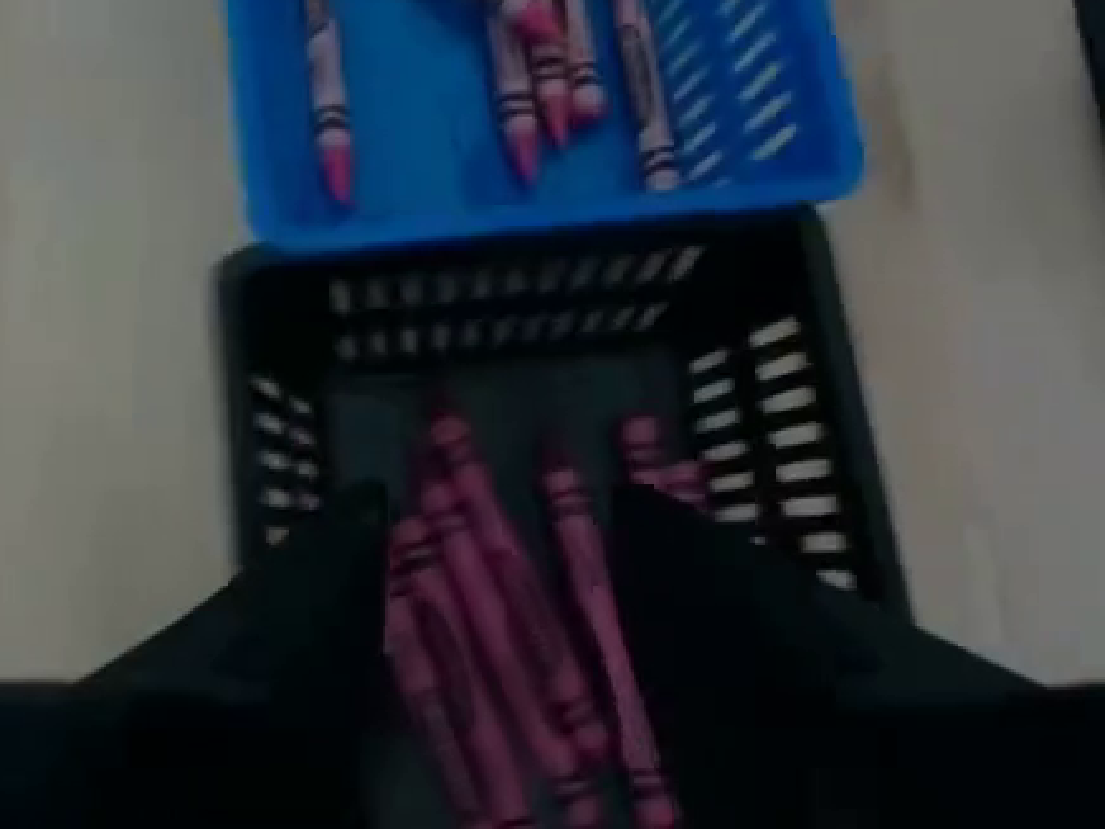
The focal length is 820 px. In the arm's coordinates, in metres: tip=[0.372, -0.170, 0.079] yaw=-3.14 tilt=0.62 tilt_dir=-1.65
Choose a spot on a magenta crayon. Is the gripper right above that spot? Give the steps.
Magenta crayon: pixel (563, 485)
Spot straight below the gripper: (462, 558)
Gap right in the image ≈ 0.023 m
Gap up in the image ≈ 0.017 m
Image right, in the arm's axes = (cos(yaw), sin(yaw)) = (cos(-3.14), sin(-3.14)) = (-1.000, -0.002)
Image up, in the arm's axes = (-sin(yaw), cos(yaw)) = (0.002, -1.000)
Move = gap right × image right + gap up × image up = 0.023 × (-1.000, -0.002) + 0.017 × (0.002, -1.000) = (-0.023, -0.017) m
Goal = tip + move = (0.372, -0.170) + (-0.023, -0.017) = (0.349, -0.187) m
Distance to move = √((-0.023)² + (-0.017)²) = 0.029 m
Lined up (within 0.02 m)? 0.029 ≥ 0.02, so no
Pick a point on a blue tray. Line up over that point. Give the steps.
Blue tray: pixel (761, 95)
Spot straight below the gripper: (462, 558)
Gap right in the image ≈ 0.060 m
Gap up in the image ≈ 0.094 m
Image right, in the arm's axes = (cos(yaw), sin(yaw)) = (cos(-3.14), sin(-3.14)) = (-1.000, -0.002)
Image up, in the arm's axes = (-sin(yaw), cos(yaw)) = (0.002, -1.000)
Move = gap right × image right + gap up × image up = 0.060 × (-1.000, -0.002) + 0.094 × (0.002, -1.000) = (-0.060, -0.094) m
Goal = tip + move = (0.372, -0.170) + (-0.060, -0.094) = (0.312, -0.264) m
Distance to move = √((-0.060)² + (-0.094)²) = 0.112 m
Lined up before moving (within 0.02 m)? 0.112 ≥ 0.02, so no
